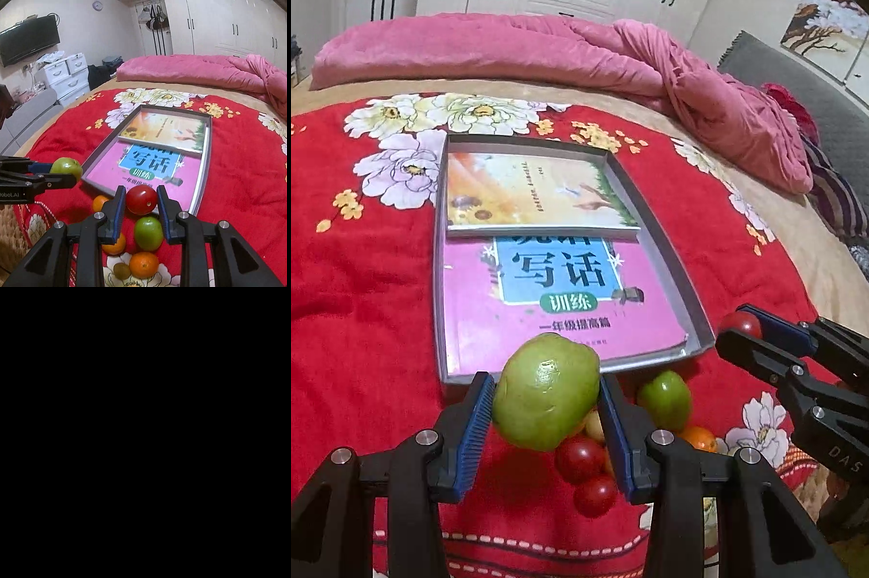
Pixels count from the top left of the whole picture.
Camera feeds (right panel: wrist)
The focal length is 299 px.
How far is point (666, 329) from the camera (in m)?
0.267
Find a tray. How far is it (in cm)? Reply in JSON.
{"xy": [671, 258], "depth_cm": 29.2}
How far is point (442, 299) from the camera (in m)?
0.224
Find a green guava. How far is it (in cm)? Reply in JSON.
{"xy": [547, 391], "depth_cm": 10.1}
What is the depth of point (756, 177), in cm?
62.6
